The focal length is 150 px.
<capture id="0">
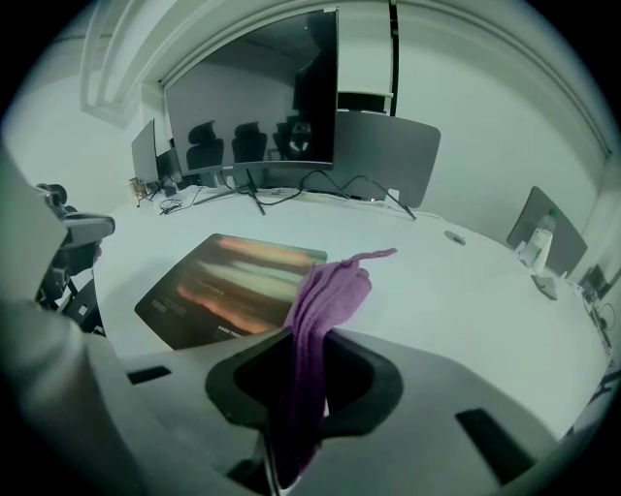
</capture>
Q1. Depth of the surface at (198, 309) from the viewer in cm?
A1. 14.2 centimeters.

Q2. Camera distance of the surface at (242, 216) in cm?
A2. 34.0 centimeters.

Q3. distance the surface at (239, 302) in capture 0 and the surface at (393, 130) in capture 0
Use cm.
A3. 48.3 centimeters.

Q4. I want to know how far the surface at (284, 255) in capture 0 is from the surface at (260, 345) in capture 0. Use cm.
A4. 15.9 centimeters.

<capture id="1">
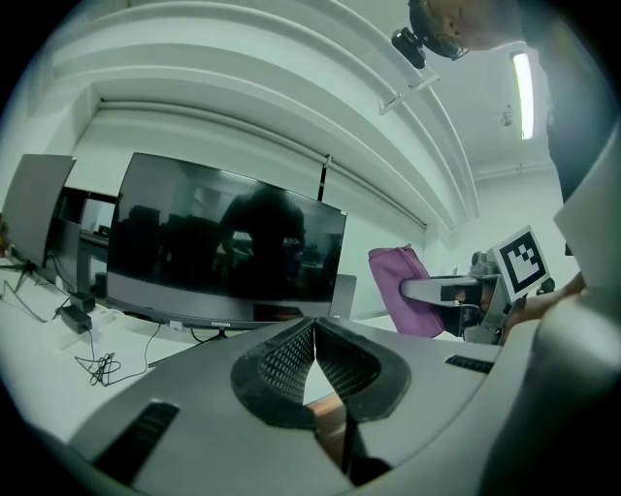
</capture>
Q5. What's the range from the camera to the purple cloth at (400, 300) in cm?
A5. 18.2 centimeters.

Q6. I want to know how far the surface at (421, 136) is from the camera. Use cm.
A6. 75.5 centimeters.

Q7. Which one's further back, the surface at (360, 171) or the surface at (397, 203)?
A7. The surface at (397, 203).

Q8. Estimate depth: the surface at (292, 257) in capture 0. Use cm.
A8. 21.9 centimeters.

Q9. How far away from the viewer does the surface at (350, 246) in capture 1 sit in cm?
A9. 105.4 centimeters.

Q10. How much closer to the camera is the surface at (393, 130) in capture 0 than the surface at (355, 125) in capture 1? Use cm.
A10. 51.4 centimeters.

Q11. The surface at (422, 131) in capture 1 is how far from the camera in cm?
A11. 70.0 centimeters.

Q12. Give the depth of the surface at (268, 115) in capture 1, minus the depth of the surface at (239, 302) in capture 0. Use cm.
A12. 46.4 centimeters.

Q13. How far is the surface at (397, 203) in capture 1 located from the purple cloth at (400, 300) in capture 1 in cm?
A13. 149.7 centimeters.

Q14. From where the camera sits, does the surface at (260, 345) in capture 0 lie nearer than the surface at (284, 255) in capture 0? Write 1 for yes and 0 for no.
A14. 1

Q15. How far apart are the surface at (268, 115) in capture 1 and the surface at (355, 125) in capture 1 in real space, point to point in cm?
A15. 56.4 centimeters.

